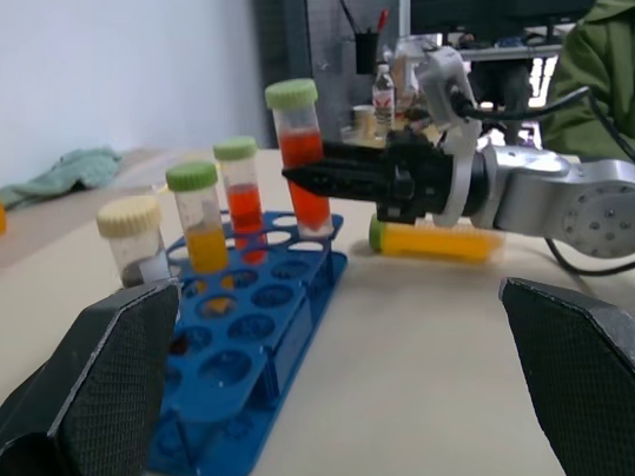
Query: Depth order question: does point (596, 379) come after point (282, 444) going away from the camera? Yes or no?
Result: No
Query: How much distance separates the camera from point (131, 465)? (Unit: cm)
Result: Around 7.2 centimeters.
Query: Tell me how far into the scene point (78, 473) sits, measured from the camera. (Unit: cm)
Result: Around 5.8 centimeters.
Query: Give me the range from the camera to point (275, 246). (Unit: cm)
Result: Estimated at 36.2 centimeters.
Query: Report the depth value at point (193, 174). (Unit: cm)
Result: Approximately 30.0 centimeters.
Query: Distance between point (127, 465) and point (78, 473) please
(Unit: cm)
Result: I'd say 1.4 centimeters.
